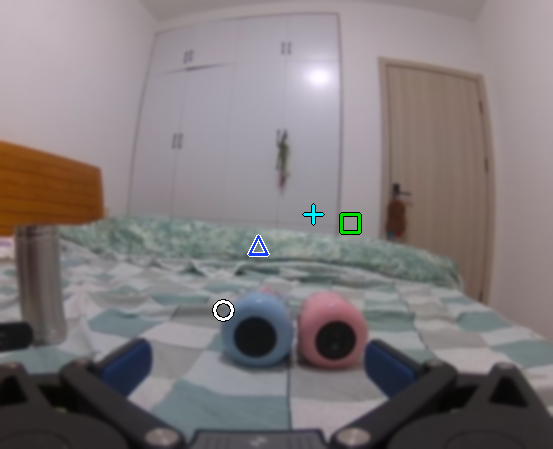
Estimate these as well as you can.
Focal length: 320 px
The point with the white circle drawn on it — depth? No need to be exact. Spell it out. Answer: fifty-four centimetres
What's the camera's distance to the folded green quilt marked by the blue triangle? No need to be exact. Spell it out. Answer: one hundred eighteen centimetres
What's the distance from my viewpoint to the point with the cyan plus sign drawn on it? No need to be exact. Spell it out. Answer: two hundred thirty centimetres
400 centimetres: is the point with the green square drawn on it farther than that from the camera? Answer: no
